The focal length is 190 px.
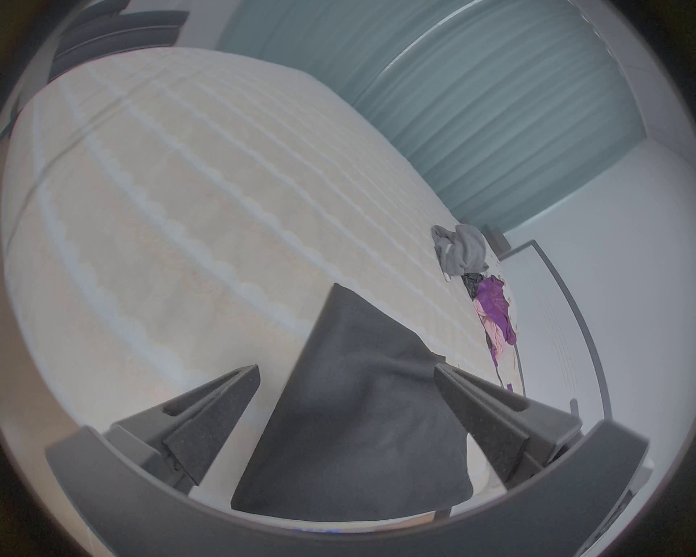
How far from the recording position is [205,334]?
0.11 m

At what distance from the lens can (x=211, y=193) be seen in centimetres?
15.0

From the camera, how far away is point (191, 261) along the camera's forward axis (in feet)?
0.39

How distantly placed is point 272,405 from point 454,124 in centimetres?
170.6

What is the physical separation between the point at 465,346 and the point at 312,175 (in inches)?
18.25

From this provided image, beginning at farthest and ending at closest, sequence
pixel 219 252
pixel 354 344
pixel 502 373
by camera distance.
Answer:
pixel 502 373 > pixel 354 344 > pixel 219 252

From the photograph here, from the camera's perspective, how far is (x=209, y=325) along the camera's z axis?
11.2 centimetres

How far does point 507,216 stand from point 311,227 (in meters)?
1.88

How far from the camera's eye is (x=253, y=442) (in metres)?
0.09

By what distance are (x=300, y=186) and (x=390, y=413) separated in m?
0.29

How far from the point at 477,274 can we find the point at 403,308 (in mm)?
489

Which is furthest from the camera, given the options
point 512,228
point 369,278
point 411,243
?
point 512,228

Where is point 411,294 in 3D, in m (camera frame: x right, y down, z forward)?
(0.108, 0.026, 0.305)

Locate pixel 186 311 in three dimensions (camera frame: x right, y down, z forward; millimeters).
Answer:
(-111, 22, 105)

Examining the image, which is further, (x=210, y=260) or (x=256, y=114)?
(x=256, y=114)

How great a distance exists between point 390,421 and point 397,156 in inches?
41.66

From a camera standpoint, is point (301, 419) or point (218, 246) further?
point (218, 246)

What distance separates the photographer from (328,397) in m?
0.13

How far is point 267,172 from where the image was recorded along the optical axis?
0.692 ft

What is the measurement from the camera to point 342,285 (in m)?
0.21

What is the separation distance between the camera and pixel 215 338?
11.1cm

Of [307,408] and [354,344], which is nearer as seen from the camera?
[307,408]

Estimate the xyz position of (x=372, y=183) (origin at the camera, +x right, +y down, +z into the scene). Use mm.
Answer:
(58, -226, 412)
